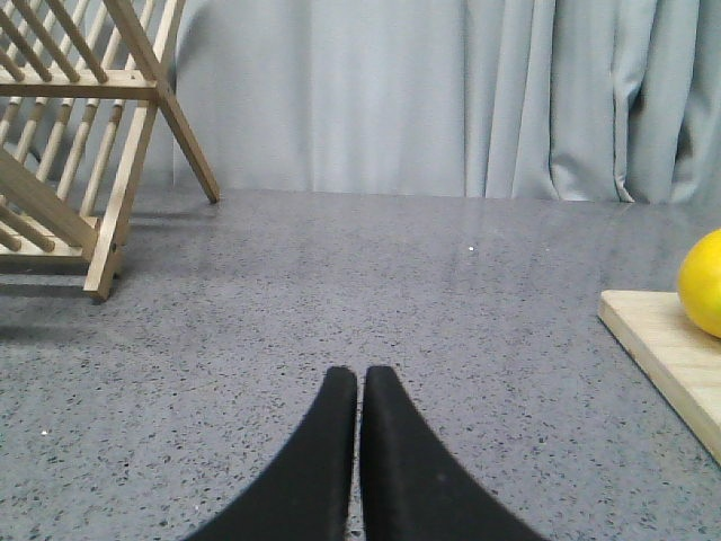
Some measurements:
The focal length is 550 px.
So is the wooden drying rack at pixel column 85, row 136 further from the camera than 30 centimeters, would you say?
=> Yep
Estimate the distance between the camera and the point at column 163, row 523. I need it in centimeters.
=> 21.3 centimeters
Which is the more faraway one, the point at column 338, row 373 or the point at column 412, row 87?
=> The point at column 412, row 87
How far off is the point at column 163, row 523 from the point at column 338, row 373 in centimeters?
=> 15.1 centimeters
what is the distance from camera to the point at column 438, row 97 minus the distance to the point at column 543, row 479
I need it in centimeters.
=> 42.6 centimeters
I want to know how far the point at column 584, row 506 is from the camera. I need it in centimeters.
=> 22.5 centimeters
